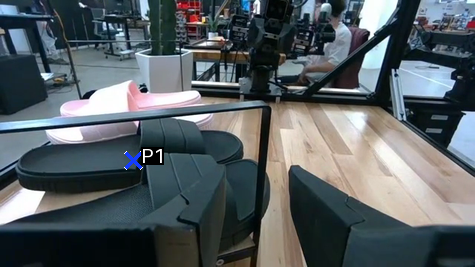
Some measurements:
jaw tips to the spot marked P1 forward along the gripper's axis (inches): 6.5
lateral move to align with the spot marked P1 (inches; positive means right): -5.4
